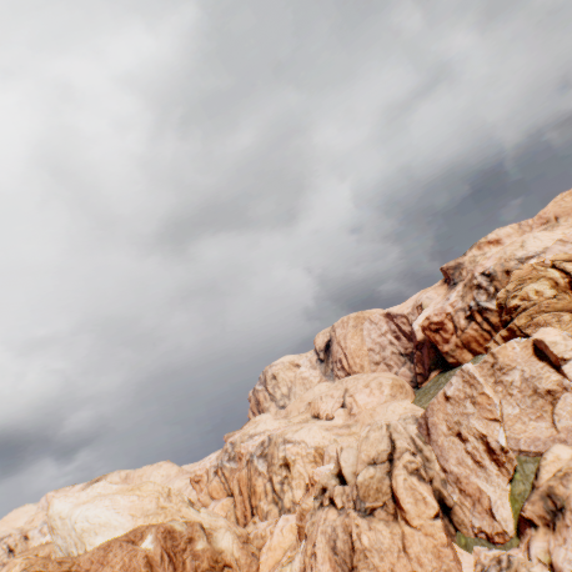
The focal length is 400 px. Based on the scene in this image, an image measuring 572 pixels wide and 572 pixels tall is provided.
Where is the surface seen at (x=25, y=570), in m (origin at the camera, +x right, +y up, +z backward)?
(-37.26, -40.96, -63.11)

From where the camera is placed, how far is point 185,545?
46095 mm

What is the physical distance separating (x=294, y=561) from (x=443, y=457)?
13.5m

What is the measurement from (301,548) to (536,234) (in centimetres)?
6890

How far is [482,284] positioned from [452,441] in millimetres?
58190

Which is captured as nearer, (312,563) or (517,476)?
(517,476)

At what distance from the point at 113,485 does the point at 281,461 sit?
25.3 meters

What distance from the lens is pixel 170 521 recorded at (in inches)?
1862

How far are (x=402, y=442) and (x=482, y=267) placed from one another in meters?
61.7

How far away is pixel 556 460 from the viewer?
63.5 feet

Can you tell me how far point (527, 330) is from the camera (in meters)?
25.7

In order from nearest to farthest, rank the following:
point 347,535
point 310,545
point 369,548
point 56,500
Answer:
point 369,548
point 347,535
point 310,545
point 56,500

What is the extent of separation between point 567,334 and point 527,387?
3.93 m

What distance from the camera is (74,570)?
42804 millimetres

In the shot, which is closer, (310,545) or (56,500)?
(310,545)

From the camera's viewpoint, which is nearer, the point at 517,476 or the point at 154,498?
the point at 517,476

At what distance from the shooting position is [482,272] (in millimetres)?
73565

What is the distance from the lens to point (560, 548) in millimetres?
16050

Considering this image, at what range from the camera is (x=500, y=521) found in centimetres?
1965

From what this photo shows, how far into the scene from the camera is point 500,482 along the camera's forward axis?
68.5 feet

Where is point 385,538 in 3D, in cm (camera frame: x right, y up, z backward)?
(551, -1372, -2205)

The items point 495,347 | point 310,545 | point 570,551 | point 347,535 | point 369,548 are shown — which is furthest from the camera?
point 495,347

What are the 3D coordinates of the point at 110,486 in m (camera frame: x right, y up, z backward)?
(-24.09, -27.81, -59.29)
